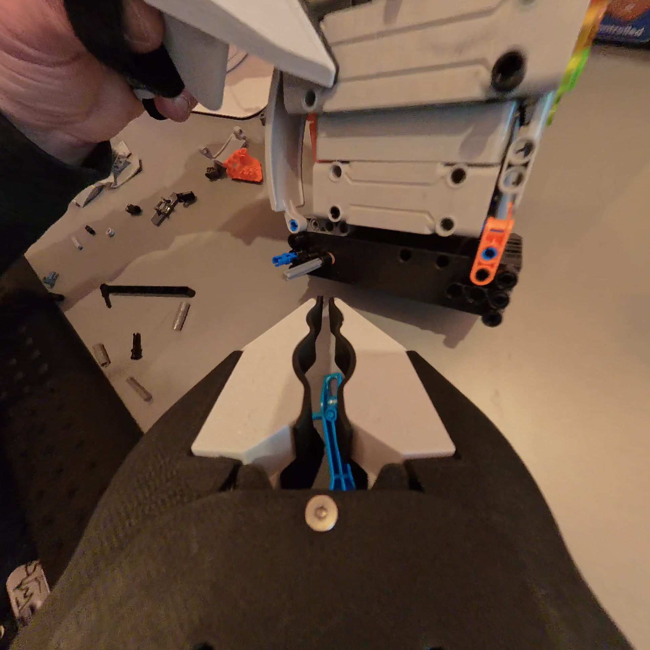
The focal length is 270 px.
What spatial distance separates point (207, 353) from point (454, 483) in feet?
0.651

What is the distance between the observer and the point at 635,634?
0.108 m

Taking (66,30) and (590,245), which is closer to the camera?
(66,30)

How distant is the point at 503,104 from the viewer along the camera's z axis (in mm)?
75

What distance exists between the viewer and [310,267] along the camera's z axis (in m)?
0.136

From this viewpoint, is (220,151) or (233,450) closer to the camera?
(233,450)

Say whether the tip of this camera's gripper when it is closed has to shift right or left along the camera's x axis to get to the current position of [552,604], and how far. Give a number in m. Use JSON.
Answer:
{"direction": "right", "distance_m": 0.033}

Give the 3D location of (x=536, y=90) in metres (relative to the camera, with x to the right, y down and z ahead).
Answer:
(0.054, -0.060, 0.069)

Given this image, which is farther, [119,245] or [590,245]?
[119,245]

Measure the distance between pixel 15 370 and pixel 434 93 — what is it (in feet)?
1.239

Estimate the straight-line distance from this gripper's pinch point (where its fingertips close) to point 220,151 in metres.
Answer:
0.229

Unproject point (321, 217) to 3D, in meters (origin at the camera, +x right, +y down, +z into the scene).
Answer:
(-0.002, -0.048, 0.122)

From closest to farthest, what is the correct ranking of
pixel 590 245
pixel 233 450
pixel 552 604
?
1. pixel 552 604
2. pixel 233 450
3. pixel 590 245

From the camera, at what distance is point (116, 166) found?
1.066ft

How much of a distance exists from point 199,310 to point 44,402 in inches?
5.91

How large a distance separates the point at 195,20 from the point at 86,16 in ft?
0.154

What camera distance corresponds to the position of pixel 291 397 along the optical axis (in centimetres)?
7.7

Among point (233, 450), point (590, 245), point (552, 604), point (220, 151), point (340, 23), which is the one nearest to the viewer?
point (552, 604)

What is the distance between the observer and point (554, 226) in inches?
6.31

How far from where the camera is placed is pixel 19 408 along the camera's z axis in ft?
0.769

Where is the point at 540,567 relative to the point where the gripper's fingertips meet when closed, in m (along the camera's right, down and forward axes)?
(0.036, 0.056, -0.106)

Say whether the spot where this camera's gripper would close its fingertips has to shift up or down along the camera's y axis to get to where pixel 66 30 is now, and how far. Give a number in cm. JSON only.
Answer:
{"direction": "up", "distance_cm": 10.0}

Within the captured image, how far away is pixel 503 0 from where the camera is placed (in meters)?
0.066

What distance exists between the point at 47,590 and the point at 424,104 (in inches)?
13.06

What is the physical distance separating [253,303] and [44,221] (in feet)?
0.552

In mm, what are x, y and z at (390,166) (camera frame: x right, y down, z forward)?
(23, -57, 97)

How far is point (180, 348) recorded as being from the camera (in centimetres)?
22.5
